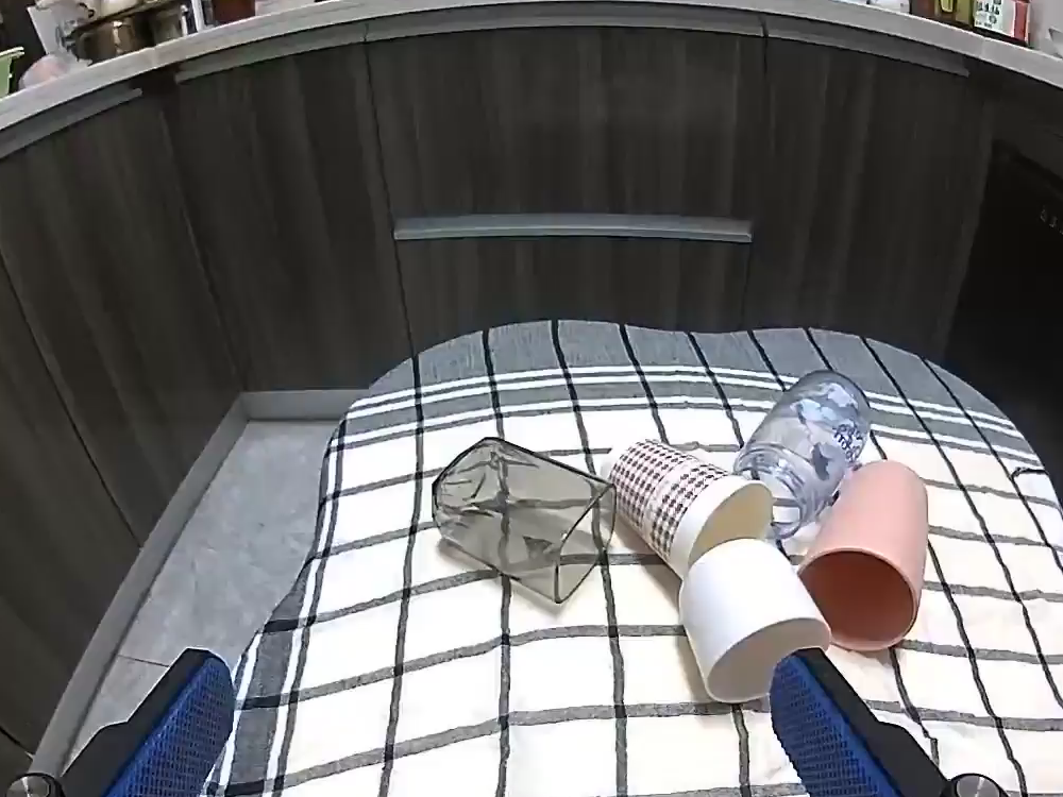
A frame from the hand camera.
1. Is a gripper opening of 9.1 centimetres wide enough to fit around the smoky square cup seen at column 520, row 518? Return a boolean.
False
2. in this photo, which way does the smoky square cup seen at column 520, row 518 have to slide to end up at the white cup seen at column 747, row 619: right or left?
Right.
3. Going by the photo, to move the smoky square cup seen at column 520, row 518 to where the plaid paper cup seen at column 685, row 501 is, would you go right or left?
Right.
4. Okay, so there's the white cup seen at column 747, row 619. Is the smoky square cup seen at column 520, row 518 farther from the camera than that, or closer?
Farther.
